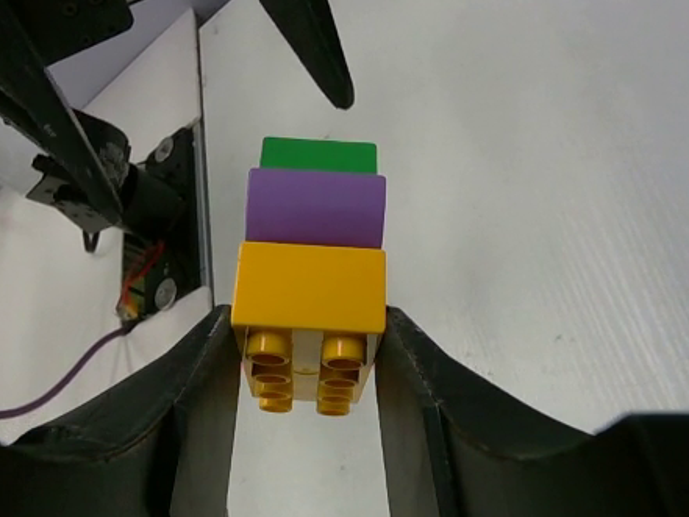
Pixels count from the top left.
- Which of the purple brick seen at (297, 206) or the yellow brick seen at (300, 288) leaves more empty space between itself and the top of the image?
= the yellow brick
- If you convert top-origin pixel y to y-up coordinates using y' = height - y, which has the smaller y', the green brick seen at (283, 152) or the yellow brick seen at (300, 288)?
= the yellow brick
